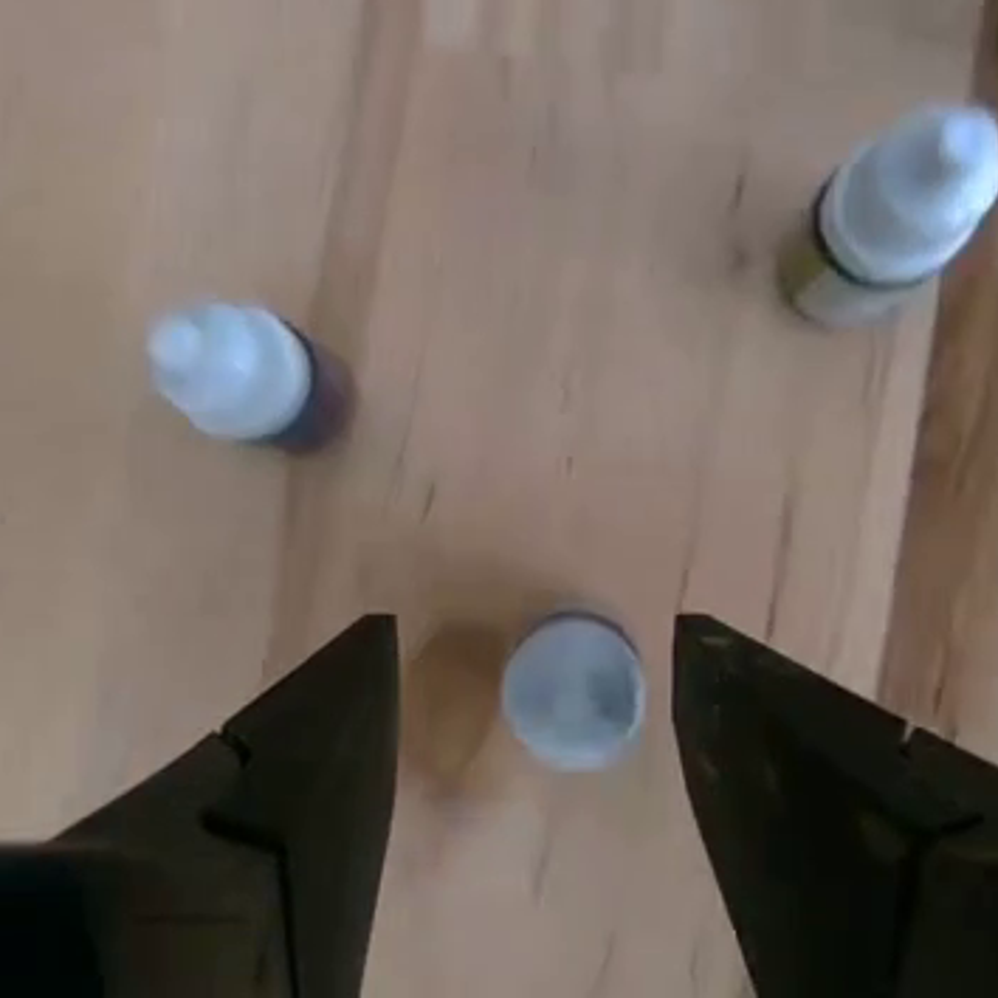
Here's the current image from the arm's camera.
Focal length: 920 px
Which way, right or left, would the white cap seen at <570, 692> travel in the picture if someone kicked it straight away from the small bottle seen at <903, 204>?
left
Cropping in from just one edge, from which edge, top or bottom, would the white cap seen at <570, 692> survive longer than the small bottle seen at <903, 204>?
top
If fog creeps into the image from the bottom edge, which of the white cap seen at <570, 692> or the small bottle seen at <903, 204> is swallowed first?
the white cap
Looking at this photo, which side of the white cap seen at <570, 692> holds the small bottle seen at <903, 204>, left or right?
right
